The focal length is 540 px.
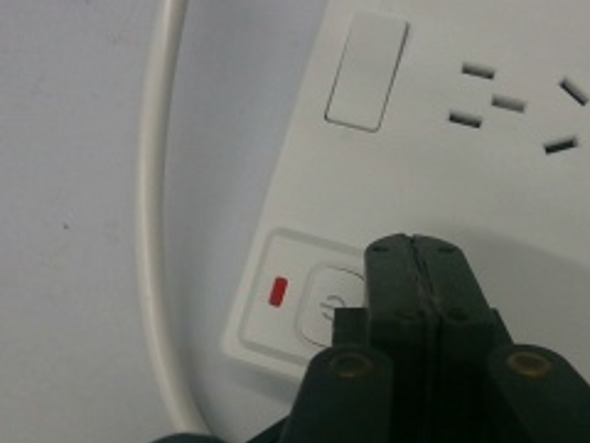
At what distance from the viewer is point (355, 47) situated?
0.13 meters

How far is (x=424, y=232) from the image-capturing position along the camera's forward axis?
0.399ft

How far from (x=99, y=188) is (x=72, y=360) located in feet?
0.17

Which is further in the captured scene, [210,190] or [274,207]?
[210,190]

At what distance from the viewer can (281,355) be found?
0.12 meters

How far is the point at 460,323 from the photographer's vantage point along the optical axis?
0.231ft

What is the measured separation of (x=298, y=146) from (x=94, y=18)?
0.09 m

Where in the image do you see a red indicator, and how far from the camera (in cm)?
[279,291], 12.5 cm

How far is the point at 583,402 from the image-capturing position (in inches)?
2.32

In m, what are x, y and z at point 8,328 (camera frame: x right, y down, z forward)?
(-0.084, 0.032, 0.168)

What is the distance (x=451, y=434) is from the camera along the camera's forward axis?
7.2 cm

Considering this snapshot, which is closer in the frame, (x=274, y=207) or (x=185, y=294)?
(x=274, y=207)

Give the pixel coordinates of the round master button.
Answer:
(333, 296)

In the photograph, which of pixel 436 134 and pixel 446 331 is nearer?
pixel 446 331

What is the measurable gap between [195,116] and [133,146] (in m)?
0.02

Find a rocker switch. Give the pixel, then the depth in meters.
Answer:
(367,70), 0.131 meters

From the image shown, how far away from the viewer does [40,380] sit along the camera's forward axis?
0.16 meters

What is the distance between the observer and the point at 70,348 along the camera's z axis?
0.16m

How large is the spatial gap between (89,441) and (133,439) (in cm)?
1.3

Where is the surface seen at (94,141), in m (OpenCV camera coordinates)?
(-0.060, -0.024, 0.173)
